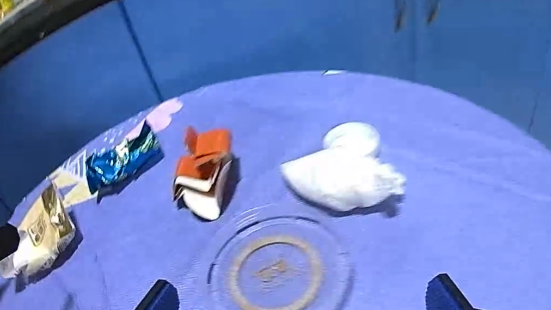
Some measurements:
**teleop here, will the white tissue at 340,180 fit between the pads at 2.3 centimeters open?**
No

